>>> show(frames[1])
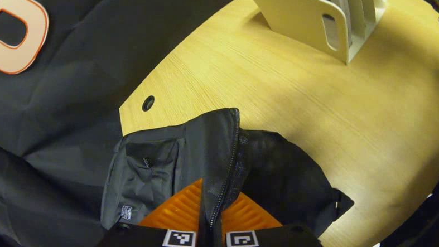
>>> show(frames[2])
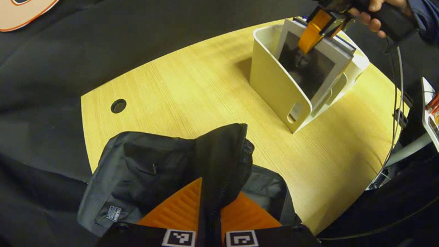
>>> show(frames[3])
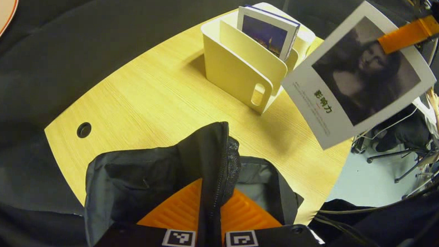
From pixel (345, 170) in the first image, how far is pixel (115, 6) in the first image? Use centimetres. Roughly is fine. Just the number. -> 75
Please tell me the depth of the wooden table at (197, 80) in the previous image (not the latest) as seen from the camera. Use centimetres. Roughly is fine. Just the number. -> 61
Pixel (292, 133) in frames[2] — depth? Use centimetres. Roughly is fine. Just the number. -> 49
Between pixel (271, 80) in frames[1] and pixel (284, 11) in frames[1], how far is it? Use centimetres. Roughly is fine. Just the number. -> 18
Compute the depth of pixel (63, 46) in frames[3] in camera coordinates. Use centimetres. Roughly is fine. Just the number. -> 32
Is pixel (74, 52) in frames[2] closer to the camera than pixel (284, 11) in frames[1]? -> no
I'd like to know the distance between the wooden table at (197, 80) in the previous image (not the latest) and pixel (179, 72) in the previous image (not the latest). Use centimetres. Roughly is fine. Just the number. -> 9
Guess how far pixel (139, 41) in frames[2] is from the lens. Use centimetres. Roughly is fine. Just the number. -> 53
